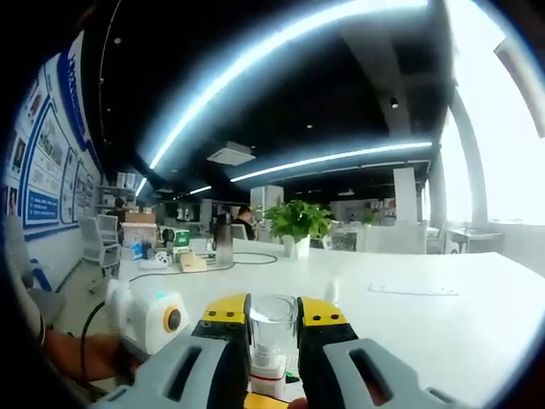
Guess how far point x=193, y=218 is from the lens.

202.1 inches.

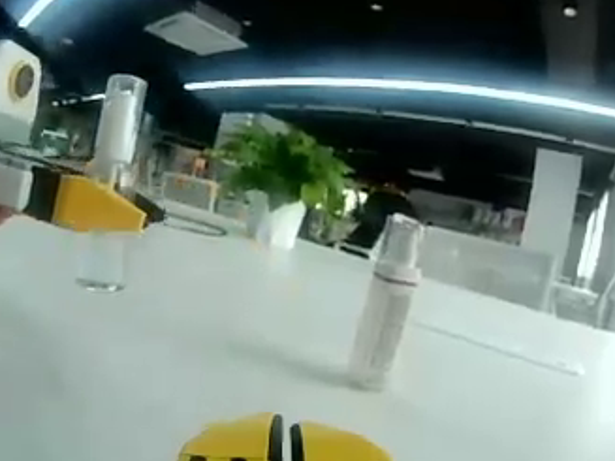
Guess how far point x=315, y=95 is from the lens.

205.7 inches.

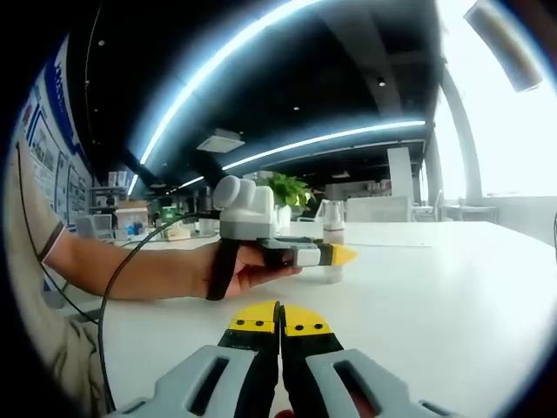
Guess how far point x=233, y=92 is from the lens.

92.5 inches.

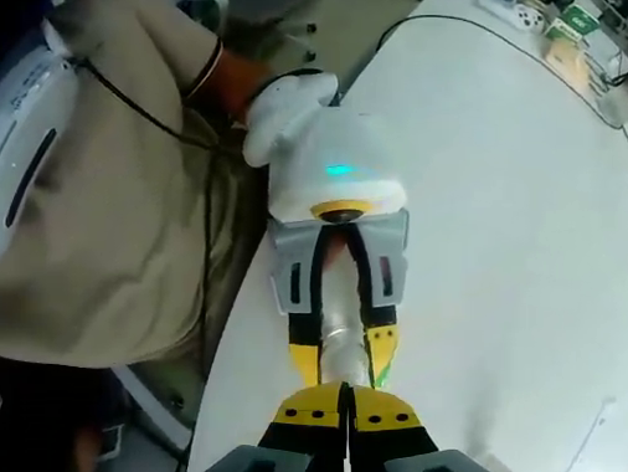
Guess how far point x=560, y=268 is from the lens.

8.4 inches.

